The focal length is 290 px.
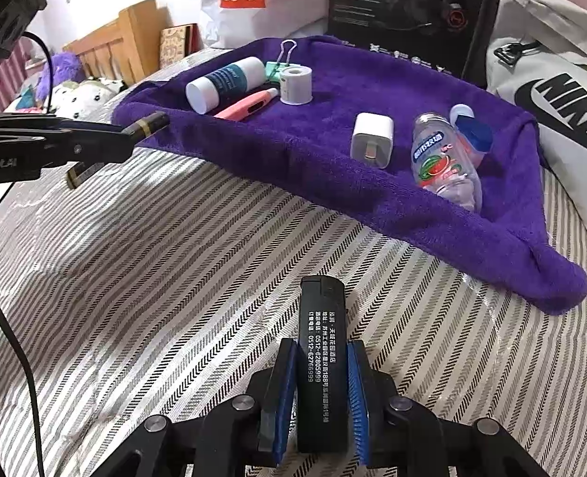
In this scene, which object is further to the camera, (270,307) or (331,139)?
(331,139)

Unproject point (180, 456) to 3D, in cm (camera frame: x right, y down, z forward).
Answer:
(-3.4, 5.8, 5.8)

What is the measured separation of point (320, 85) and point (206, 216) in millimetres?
194

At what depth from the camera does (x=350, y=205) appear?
6.12 inches

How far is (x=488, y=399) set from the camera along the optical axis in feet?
0.32

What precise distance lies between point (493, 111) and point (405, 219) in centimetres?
19.6

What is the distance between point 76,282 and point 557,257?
0.28 m

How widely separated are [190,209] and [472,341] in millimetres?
182

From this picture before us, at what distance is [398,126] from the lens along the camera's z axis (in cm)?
22.0

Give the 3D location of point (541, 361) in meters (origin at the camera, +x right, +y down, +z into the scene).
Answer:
(0.134, 0.063, 0.102)

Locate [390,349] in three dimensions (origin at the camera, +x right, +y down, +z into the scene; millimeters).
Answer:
(44, 50, 119)

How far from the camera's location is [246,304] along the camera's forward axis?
137 mm

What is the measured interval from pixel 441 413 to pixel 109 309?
18.0 centimetres

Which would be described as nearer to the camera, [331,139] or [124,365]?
[124,365]

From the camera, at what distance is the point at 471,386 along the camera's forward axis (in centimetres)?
10.2

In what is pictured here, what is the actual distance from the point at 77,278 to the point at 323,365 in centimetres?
16.7

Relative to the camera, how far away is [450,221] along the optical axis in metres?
0.12

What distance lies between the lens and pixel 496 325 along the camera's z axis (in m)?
0.12

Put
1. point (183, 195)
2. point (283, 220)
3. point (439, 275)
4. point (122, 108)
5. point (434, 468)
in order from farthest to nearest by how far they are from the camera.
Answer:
point (122, 108) > point (183, 195) > point (283, 220) > point (439, 275) > point (434, 468)

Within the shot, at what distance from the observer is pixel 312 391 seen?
0.10 m

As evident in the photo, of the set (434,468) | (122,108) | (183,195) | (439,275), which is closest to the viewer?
(434,468)

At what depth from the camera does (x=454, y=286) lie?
5.32 inches

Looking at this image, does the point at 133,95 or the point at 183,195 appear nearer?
the point at 183,195
